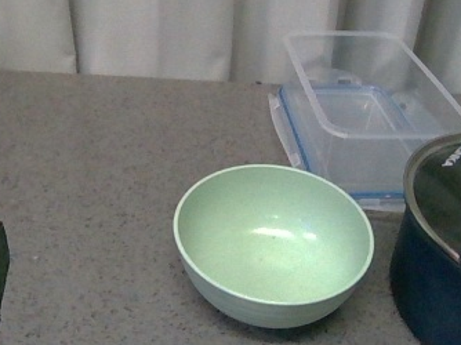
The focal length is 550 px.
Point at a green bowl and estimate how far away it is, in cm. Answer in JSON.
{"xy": [275, 242], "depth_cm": 42.8}
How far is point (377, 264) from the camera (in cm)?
42.3
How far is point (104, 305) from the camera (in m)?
0.389
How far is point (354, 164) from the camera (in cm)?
47.3
